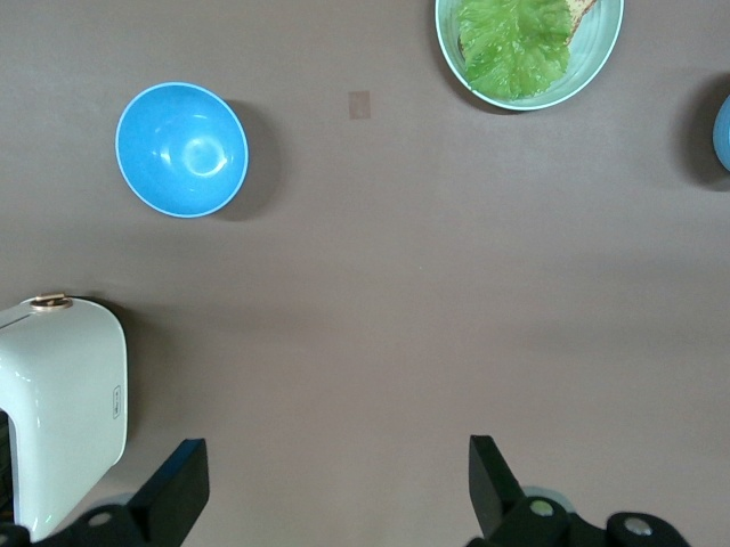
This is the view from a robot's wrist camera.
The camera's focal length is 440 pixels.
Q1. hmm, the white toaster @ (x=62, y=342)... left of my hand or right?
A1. Left

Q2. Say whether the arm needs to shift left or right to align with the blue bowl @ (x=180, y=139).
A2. Left

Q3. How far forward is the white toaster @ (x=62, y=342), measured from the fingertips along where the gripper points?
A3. 27.6 cm

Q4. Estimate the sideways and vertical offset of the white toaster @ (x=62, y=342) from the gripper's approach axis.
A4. 30.0 cm left; 2.7 cm down

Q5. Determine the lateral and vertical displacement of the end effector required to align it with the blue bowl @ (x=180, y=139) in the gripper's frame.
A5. 19.9 cm left; 18.8 cm up

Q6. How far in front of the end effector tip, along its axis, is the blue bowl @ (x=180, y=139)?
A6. 34.2 cm

